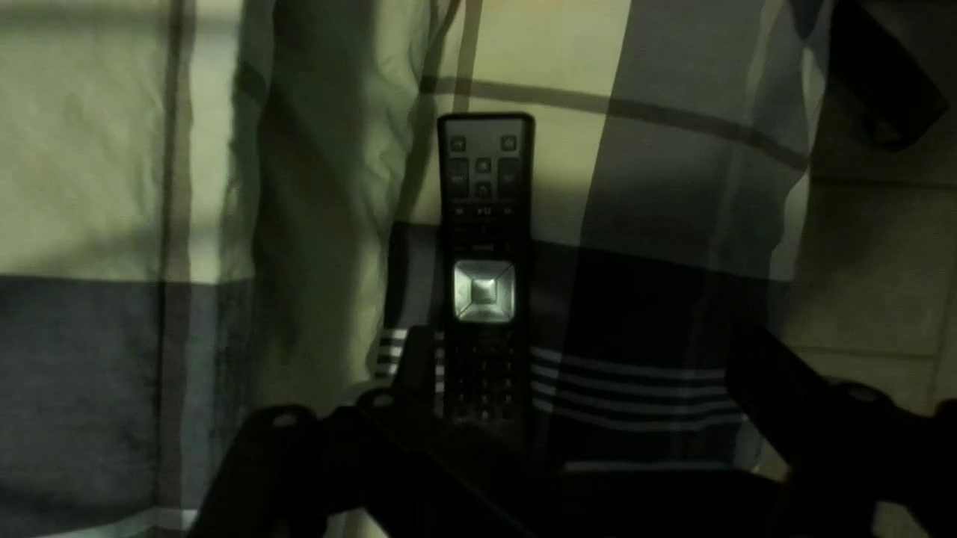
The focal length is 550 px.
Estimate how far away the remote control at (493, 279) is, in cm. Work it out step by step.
Real size: about 4.7 cm
Edge pixels: (442, 279), (529, 280)
Size in pixels = sqrt((529 - 442)^2 + (280 - 279)^2) = 87 px
Distance from the camera = focal length * real size / size in pixels = 550 * 4.7 / 87 = 29.7 cm
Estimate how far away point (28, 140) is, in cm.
11.4
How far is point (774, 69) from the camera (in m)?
0.292
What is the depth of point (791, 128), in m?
0.313
